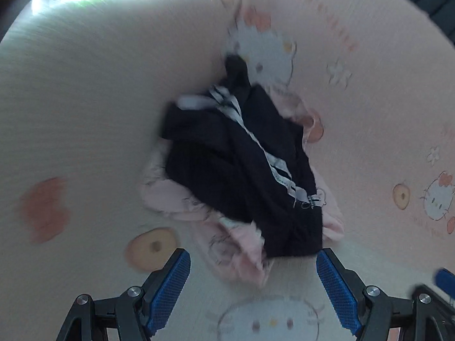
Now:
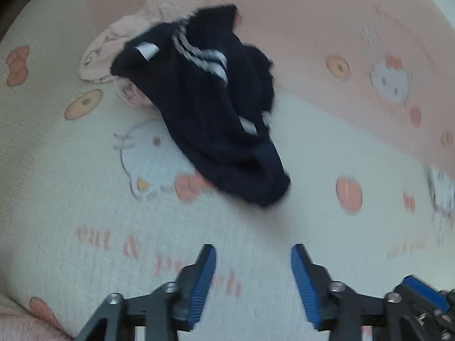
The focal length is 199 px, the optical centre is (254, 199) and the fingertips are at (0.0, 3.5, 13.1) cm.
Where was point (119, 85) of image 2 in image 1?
[198, 227]
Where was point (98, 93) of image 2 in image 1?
[173, 237]
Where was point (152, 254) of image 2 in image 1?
out of view
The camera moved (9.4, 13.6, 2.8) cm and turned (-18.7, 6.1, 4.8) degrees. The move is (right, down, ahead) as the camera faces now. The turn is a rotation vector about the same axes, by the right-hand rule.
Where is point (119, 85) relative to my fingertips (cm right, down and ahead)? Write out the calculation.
Match in image 1: (198, 227)
Lens distortion: too large to triangulate
Depth by eye ≈ 17.3 cm
Right of the camera ≈ -16.6 cm
Down from the camera ≈ -14.0 cm
Offset = (right, down, depth) - fingertips = (-16.6, -14.0, 17.3) - (0.0, 3.5, 13.1) = (-16.6, -17.5, 4.2) cm
Is that point where the fingertips would close? no
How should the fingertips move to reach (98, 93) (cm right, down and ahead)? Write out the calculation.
Match in image 1: (173, 237)
Lens distortion: too large to triangulate
Depth by eye ≈ 17.2 cm
Right of the camera ≈ -20.4 cm
Down from the camera ≈ -13.9 cm
Offset = (right, down, depth) - fingertips = (-20.4, -13.9, 17.2) - (0.0, 3.5, 13.1) = (-20.4, -17.4, 4.1) cm
Is that point where the fingertips would close? no
